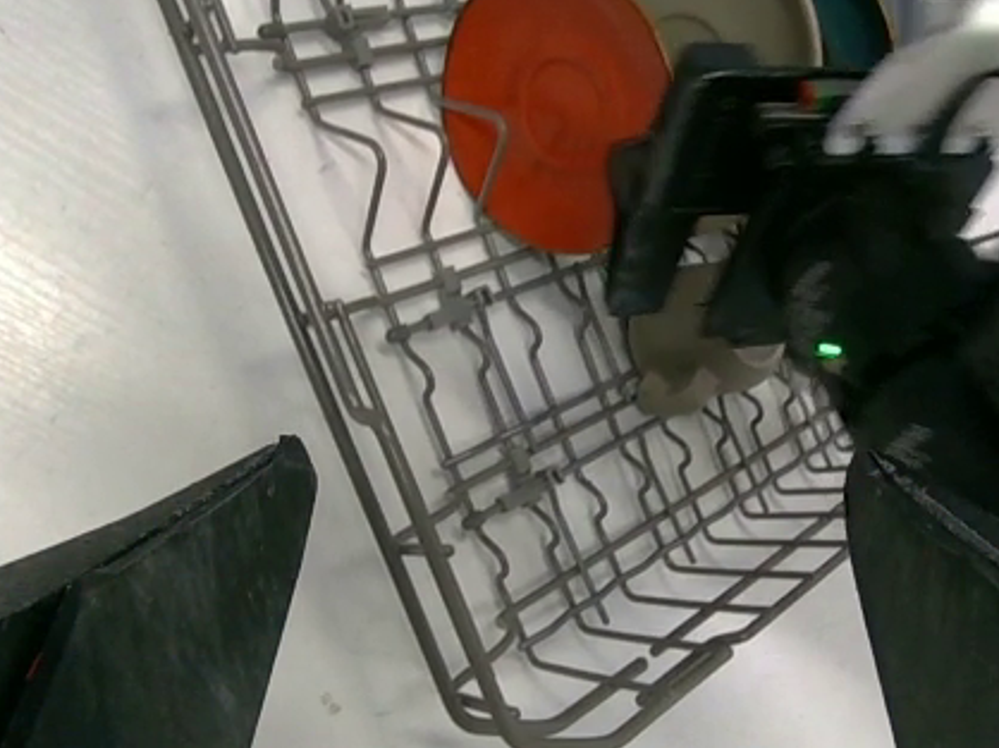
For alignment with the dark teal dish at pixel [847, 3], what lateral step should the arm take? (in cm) right: 10.7
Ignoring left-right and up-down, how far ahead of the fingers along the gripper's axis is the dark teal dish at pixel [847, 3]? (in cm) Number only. 30.8
